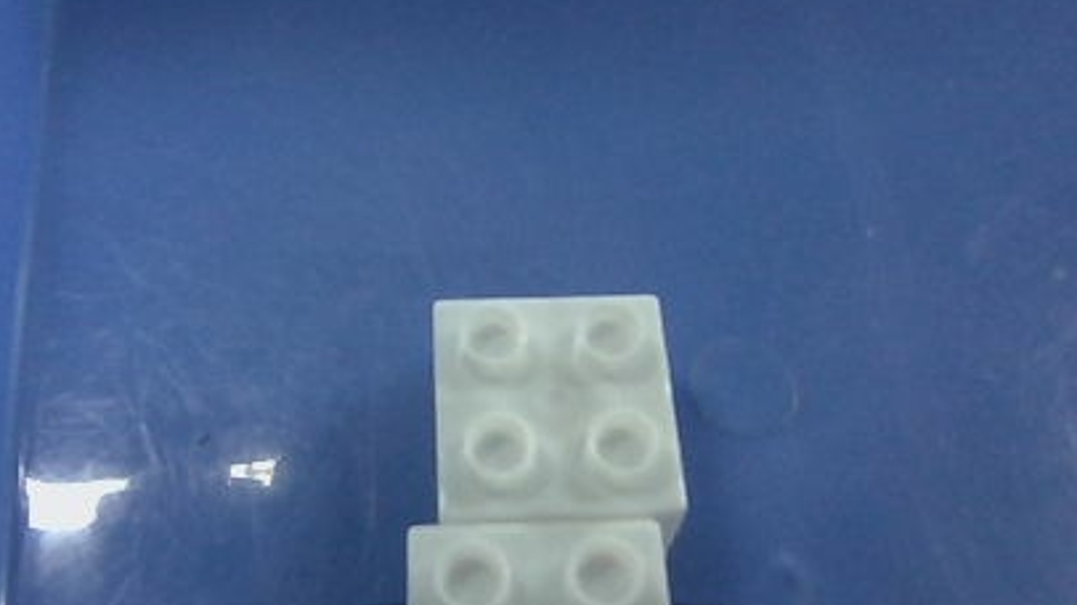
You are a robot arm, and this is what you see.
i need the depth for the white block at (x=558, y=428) approximately 6.4 in
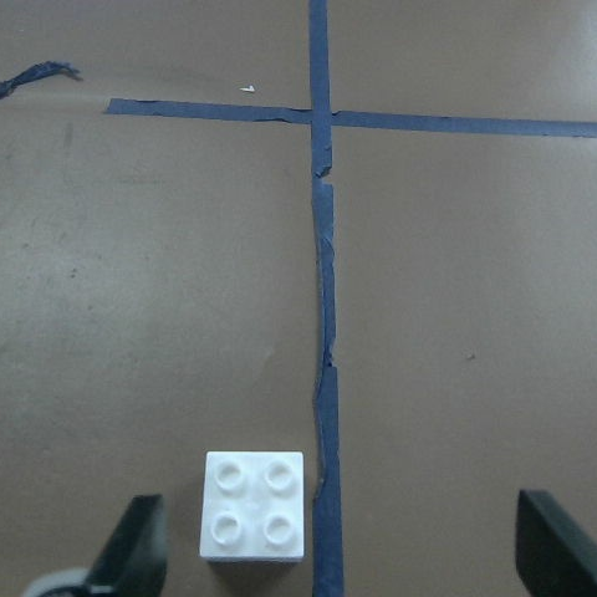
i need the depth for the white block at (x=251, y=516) approximately 7.0 in
